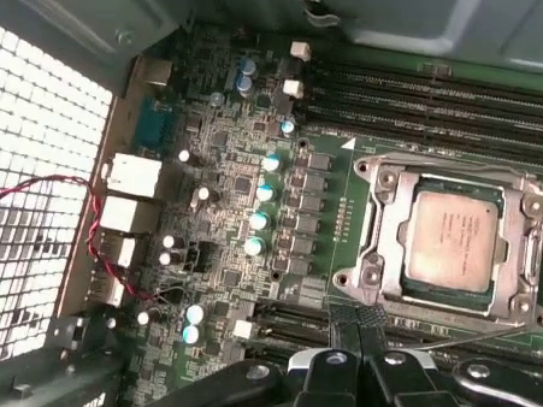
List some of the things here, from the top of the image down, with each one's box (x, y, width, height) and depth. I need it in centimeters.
- cylindrical capacitor: [240, 58, 18, 20], 24.6 cm
- cylindrical capacitor: [236, 76, 18, 22], 24.4 cm
- cylindrical capacitor: [209, 92, 16, 16], 25.0 cm
- cylindrical capacitor: [281, 119, 15, 18], 23.8 cm
- cylindrical capacitor: [177, 149, 24, 17], 23.4 cm
- cylindrical capacitor: [261, 154, 21, 18], 23.5 cm
- cylindrical capacitor: [256, 184, 19, 18], 23.2 cm
- cylindrical capacitor: [197, 185, 22, 19], 23.0 cm
- cylindrical capacitor: [248, 211, 22, 20], 23.0 cm
- cylindrical capacitor: [243, 236, 23, 20], 22.7 cm
- cylindrical capacitor: [159, 250, 25, 16], 22.4 cm
- cylindrical capacitor: [185, 305, 21, 20], 22.2 cm
- cylindrical capacitor: [136, 308, 28, 18], 22.0 cm
- cylindrical capacitor: [182, 325, 18, 21], 22.1 cm

